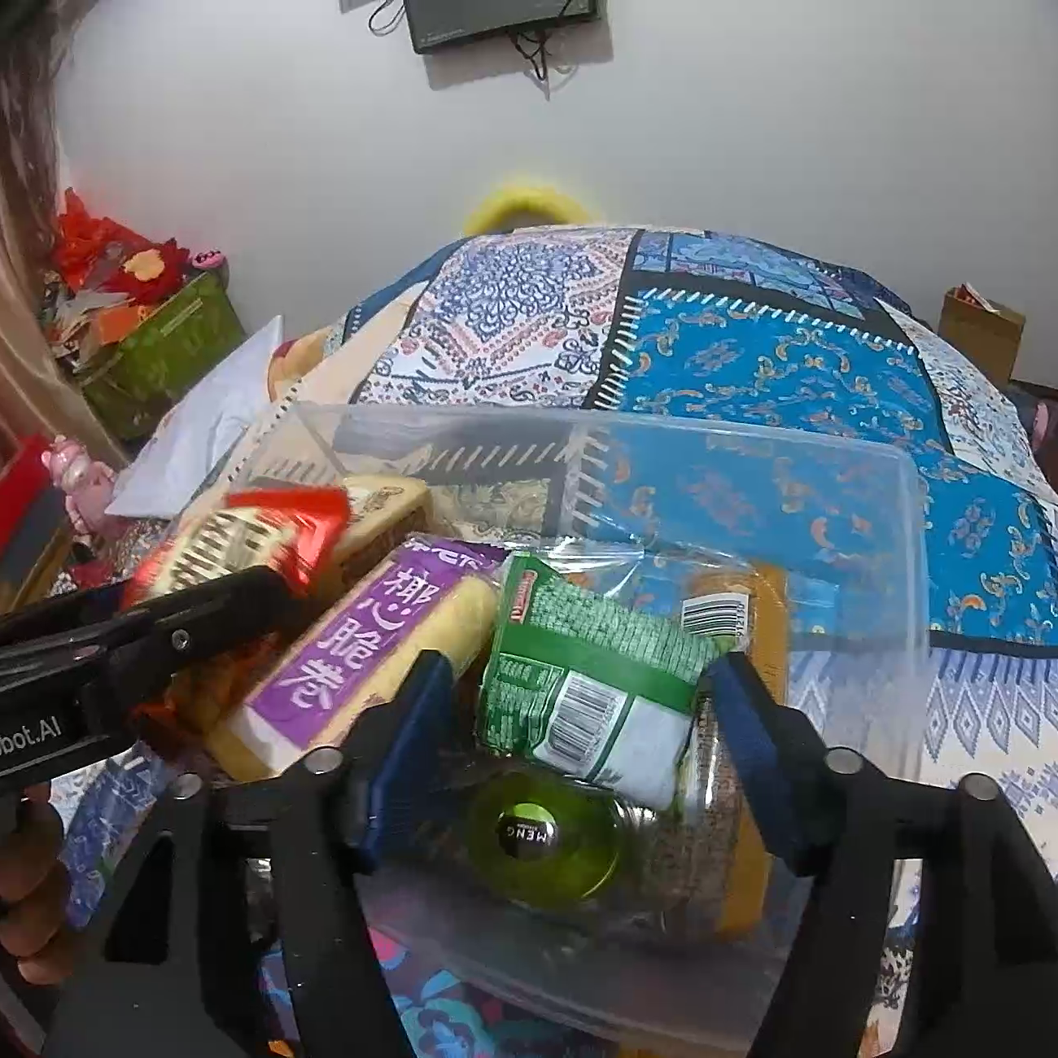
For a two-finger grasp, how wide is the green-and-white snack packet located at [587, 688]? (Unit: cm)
Around 5.5 cm across.
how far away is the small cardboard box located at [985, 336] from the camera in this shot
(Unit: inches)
The small cardboard box located at [985, 336] sits about 29.3 in away.
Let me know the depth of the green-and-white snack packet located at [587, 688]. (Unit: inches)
Maybe 4.5 in.
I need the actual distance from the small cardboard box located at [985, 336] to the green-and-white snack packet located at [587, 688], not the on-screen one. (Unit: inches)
Around 45.8 in.
